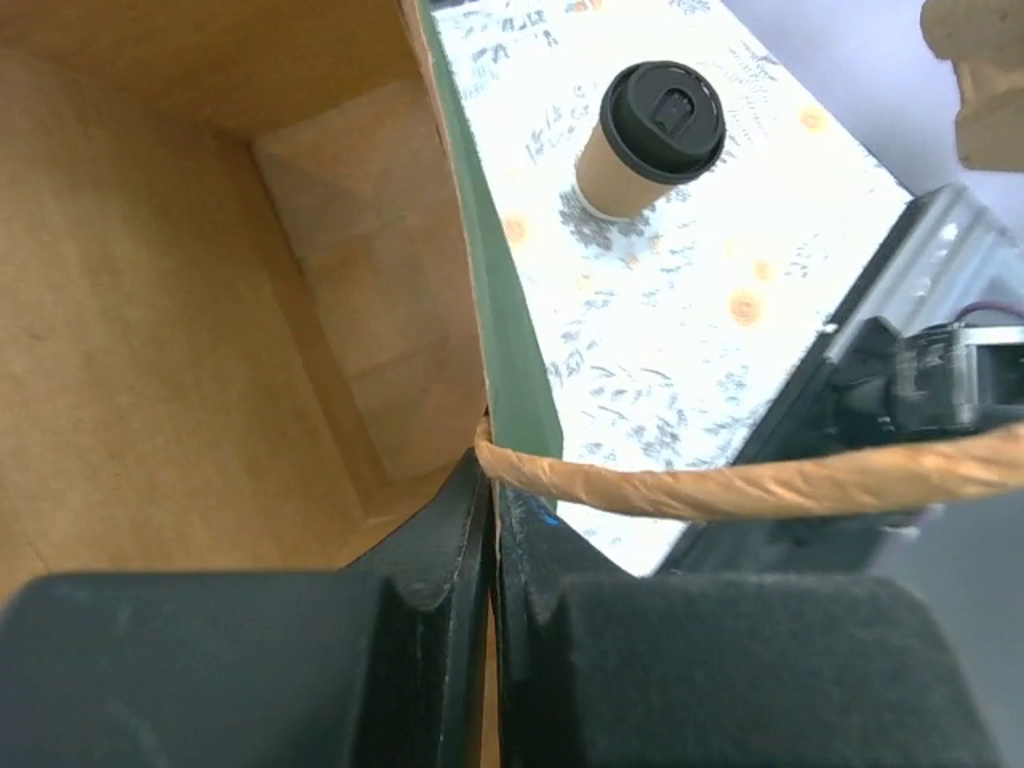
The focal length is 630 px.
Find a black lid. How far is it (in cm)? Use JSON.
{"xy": [663, 120], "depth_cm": 40.6}
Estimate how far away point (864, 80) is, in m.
0.590
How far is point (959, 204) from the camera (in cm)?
61.0
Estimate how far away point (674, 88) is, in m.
0.412
